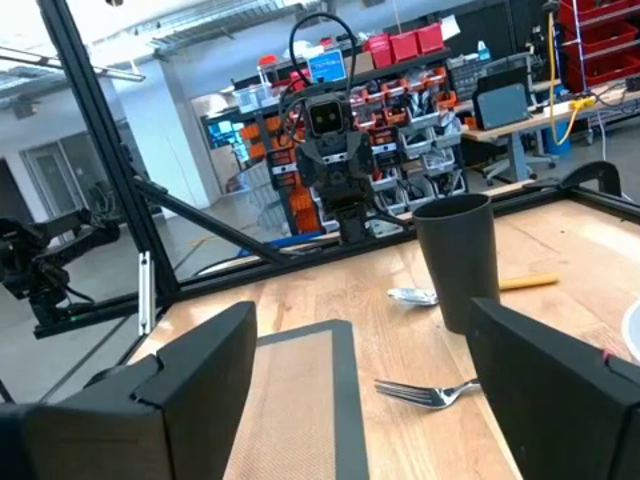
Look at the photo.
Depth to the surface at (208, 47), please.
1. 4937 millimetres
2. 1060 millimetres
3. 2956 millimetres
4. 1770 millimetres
1
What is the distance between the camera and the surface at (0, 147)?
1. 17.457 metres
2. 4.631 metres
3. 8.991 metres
2
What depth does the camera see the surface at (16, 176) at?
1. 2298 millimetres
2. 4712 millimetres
2
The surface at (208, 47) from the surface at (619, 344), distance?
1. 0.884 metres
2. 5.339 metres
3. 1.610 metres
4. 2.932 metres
2
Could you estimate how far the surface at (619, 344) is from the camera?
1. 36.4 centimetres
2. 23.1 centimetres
1
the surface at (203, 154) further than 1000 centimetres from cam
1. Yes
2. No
2
